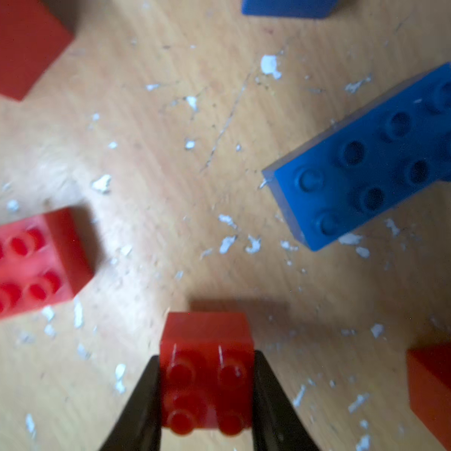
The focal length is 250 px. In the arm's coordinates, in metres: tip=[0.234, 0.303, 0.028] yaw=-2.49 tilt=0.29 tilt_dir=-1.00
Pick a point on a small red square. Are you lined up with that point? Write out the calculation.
Small red square: pixel (207, 374)
Spot straight below the gripper: (199, 368)
Error right in the image: about 0.003 m
Error up in the image: about 0.007 m (measured in the arm's xy plane; from this camera angle, the point appears below the landing spot)
Image right, in the arm's axes = (cos(yaw), sin(yaw)) = (cos(-2.49), sin(-2.49)) = (-0.795, -0.606)
Image up, in the arm's axes = (-sin(yaw), cos(yaw)) = (0.606, -0.795)
Move = error right * image right + error up * image up = 0.003 * (-0.795, -0.606) + 0.007 * (0.606, -0.795) = (0.002, -0.007) m
New position = tip + move = (0.234, 0.303) + (0.002, -0.007) = (0.236, 0.296) m
Length of the move = sqrt(0.002^2 + (-0.007)^2) = 0.007 m
Lined up (within 0.02 m)? 0.007 < 0.02, so yes
